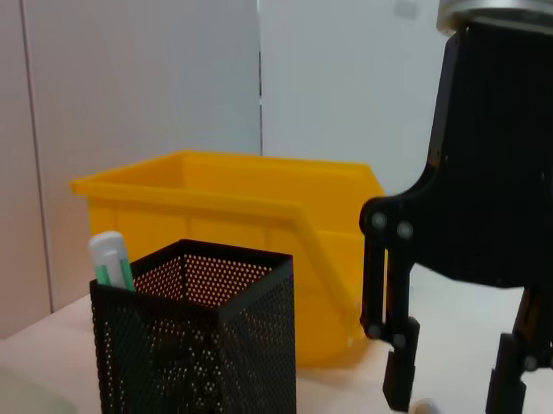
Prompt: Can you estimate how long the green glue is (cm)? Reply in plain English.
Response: It's 2.6 centimeters long.

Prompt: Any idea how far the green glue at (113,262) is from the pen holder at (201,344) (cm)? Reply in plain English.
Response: It comes to 5.7 centimeters.

